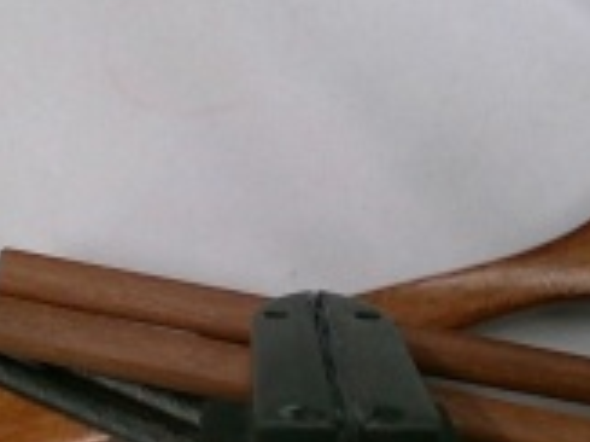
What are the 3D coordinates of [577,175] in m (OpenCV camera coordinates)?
(0.048, -0.007, 0.141)

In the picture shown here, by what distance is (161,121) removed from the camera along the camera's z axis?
0.498 ft

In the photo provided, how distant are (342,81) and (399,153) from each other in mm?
20

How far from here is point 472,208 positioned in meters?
0.139

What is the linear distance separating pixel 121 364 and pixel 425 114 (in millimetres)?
74

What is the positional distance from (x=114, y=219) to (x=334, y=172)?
41 millimetres

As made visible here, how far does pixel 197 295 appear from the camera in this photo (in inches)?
4.07

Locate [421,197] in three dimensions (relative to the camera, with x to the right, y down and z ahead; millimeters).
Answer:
(22, -4, 140)

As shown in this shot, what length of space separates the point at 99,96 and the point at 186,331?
2.84 inches

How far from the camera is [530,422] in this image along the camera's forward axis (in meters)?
0.094

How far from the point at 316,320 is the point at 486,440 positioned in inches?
0.98

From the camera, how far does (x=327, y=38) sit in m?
0.160

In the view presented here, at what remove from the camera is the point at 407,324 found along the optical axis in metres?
0.108

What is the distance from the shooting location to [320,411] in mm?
73

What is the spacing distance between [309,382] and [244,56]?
0.310 feet

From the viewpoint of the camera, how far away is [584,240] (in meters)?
0.123

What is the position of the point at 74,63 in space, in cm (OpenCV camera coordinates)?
(-4.5, -3.2, 16.0)

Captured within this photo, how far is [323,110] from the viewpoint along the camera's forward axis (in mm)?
151
